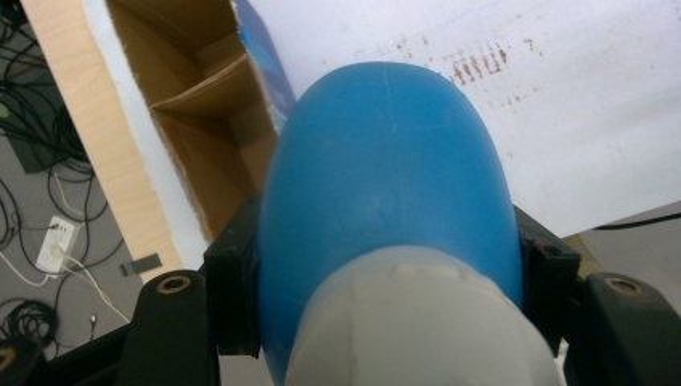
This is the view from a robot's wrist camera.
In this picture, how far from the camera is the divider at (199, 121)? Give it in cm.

37.7 cm

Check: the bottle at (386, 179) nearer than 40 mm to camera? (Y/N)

N

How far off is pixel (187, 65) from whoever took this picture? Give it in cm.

40.4 cm

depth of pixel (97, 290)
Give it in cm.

125.1 cm

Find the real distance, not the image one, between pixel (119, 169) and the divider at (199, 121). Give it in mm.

207 mm

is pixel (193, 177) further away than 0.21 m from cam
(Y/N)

Y

